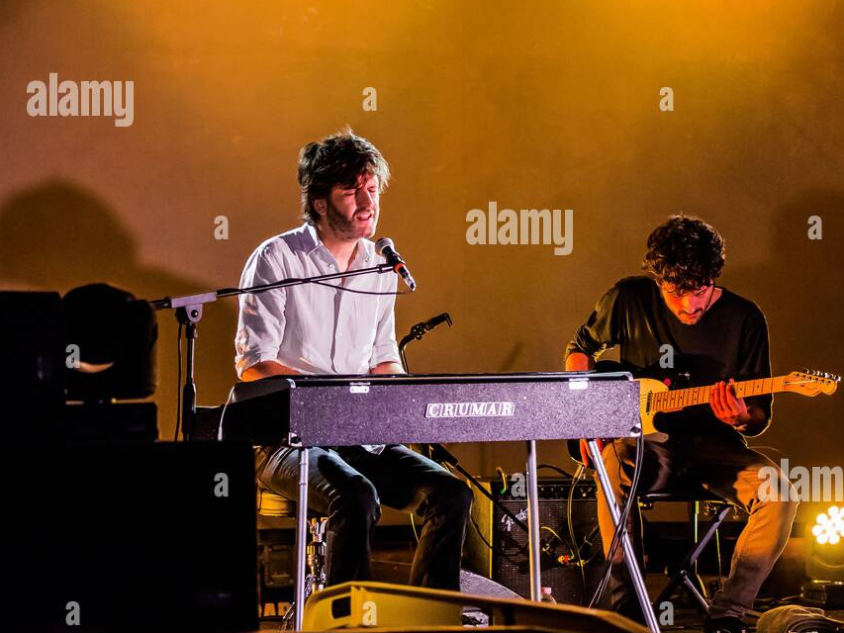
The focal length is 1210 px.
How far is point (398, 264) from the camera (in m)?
3.66
